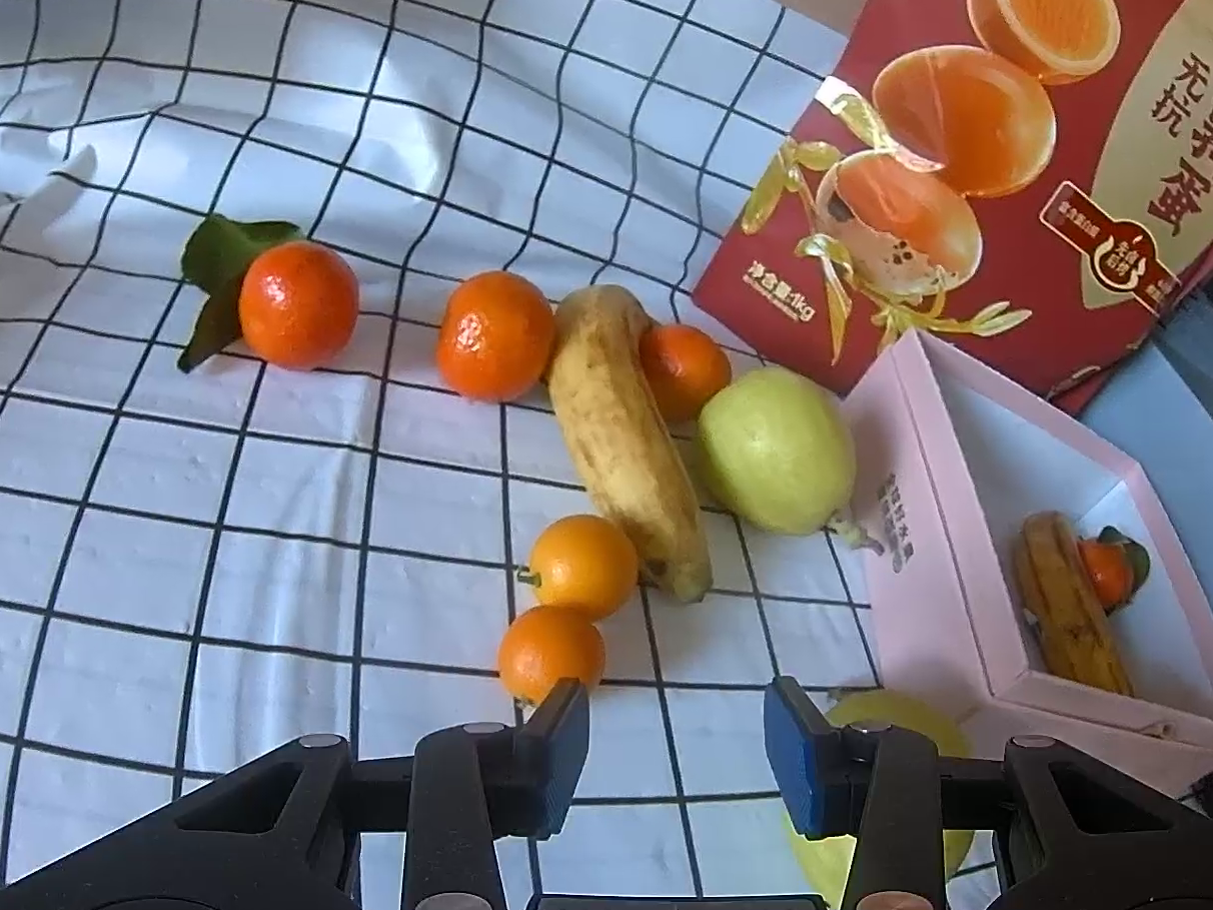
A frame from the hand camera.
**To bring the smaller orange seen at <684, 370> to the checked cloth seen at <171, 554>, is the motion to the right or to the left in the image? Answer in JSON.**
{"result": "left"}

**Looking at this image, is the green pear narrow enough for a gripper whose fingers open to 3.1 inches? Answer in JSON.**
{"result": true}

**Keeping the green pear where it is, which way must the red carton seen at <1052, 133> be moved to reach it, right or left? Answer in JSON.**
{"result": "left"}

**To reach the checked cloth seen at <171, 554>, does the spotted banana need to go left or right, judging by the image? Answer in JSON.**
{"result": "left"}

